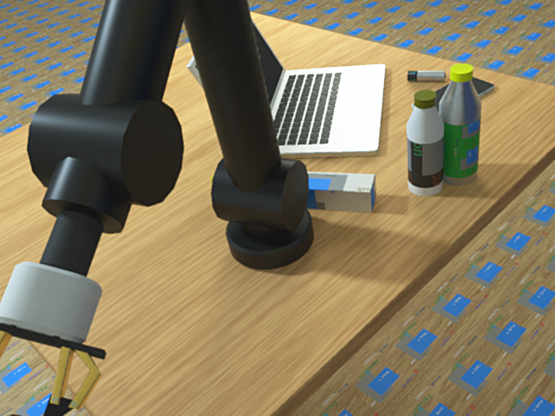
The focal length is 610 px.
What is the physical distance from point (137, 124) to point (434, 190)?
534mm

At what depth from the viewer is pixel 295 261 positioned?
842 millimetres

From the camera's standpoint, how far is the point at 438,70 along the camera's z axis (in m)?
1.167

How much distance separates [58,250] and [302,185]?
1.301 feet

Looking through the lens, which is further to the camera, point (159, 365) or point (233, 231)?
point (233, 231)

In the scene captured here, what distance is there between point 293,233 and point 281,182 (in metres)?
0.098

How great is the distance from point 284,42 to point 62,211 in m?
1.015

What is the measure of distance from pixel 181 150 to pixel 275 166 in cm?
21.8

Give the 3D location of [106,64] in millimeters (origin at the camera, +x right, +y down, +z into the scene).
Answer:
(-149, -125, 529)

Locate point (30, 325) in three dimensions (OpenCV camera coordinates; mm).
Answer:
(-191, 91, 472)

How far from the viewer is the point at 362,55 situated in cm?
131.6

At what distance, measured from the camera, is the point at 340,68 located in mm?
1258

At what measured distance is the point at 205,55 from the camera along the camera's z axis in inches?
26.06

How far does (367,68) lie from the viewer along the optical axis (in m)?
1.239

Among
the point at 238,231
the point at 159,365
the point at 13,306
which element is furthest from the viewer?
the point at 238,231

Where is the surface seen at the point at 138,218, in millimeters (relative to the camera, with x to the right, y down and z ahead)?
(-224, 17, 981)

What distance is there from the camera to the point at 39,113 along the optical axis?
53.9 centimetres

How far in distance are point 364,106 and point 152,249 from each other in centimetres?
47.6

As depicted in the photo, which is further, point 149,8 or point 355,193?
point 355,193

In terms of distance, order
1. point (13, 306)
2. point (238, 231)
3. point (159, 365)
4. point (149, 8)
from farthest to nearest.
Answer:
point (238, 231) > point (159, 365) > point (149, 8) > point (13, 306)

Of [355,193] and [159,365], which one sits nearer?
[159,365]

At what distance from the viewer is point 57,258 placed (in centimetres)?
49.7

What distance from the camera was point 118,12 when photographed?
1.747ft
